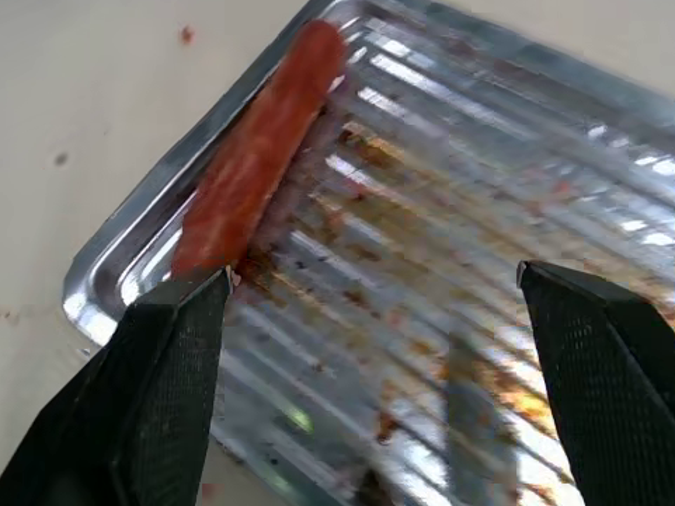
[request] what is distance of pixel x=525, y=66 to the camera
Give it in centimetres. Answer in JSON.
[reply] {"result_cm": 15.8}
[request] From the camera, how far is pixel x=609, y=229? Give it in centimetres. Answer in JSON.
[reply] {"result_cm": 13.8}
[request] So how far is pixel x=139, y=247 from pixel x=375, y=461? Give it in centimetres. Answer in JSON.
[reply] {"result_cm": 8.1}
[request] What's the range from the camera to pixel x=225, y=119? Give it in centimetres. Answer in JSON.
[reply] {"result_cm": 15.9}
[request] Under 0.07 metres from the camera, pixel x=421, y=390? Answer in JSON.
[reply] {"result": false}
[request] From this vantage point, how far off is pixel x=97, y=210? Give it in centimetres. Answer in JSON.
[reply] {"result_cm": 15.9}
